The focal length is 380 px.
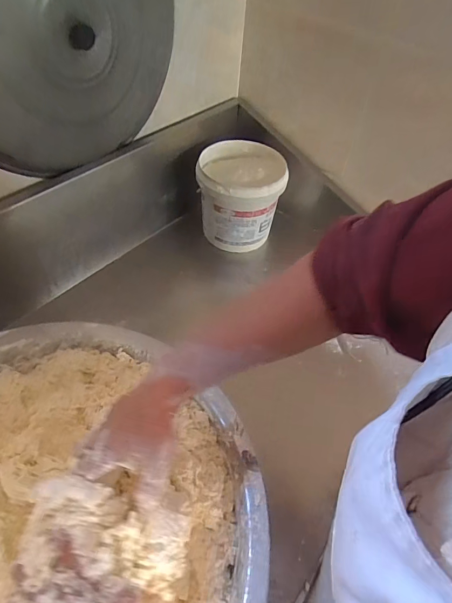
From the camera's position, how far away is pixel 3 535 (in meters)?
0.429

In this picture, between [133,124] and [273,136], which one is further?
[273,136]

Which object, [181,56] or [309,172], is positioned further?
[309,172]

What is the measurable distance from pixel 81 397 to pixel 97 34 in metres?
0.574

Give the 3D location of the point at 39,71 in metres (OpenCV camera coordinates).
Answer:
(-0.281, -0.347, 0.575)

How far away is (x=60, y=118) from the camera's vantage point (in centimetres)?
66.6

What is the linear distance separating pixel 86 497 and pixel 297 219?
91.0cm

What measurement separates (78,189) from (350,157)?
2.292 feet

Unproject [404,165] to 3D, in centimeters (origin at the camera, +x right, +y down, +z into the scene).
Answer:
(50.6, -38.7, 108.3)

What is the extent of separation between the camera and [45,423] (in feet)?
1.688

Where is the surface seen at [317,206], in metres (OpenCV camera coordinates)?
(0.258, -0.266, 1.071)

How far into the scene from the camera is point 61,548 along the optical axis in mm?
355

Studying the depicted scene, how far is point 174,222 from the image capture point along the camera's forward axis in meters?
0.993

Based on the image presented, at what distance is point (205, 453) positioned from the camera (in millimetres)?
514

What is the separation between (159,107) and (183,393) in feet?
2.389

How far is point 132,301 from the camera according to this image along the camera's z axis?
866mm

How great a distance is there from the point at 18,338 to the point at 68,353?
0.077m

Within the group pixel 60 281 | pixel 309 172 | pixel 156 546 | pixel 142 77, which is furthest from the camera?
pixel 309 172

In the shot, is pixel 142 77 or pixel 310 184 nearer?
pixel 142 77

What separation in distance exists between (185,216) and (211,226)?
0.311 feet

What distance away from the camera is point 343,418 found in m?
0.766

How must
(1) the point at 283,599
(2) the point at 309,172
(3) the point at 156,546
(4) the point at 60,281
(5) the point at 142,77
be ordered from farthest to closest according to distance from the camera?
(2) the point at 309,172 → (4) the point at 60,281 → (5) the point at 142,77 → (1) the point at 283,599 → (3) the point at 156,546

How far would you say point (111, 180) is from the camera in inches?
33.06
